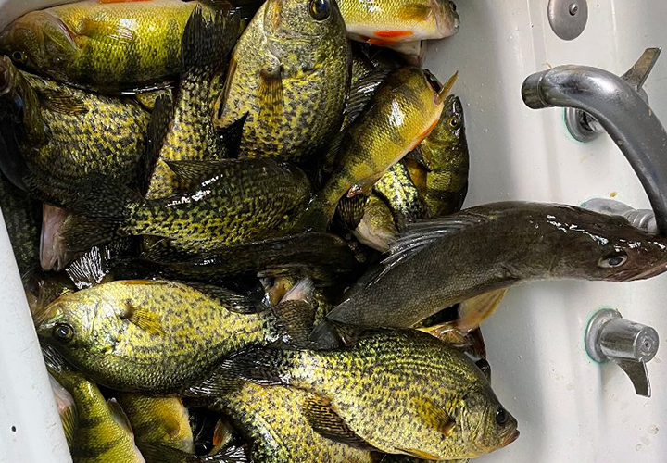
**Question:** I wonder if the point at (629, 298) is further away from the camera than the point at (136, 332).
**Answer:** Yes

**Question:** the camera and the dark green fish @ (161, 332) more than 200 centimetres apart?
**Answer:** No

**Question:** the depth at the point at (469, 236)?
**Answer:** 109.4 centimetres

**Question:** distance from camera to the point at (169, 273)?
**Answer:** 105.6 centimetres

